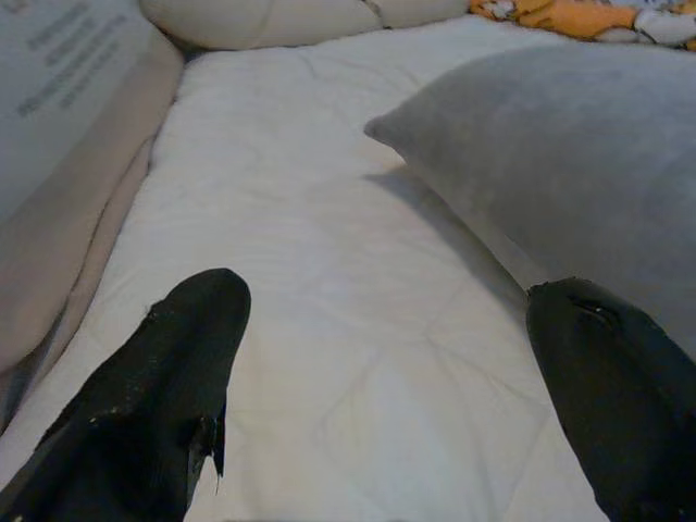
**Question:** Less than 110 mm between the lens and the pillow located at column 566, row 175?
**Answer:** no

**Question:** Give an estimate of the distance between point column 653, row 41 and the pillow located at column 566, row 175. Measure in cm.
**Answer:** 78.5 cm

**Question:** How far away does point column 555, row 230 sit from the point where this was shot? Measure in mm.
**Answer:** 274 mm

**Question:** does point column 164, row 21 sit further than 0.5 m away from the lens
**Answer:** yes

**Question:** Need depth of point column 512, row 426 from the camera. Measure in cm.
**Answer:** 26.5 cm

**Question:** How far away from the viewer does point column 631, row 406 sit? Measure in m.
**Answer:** 0.067 m

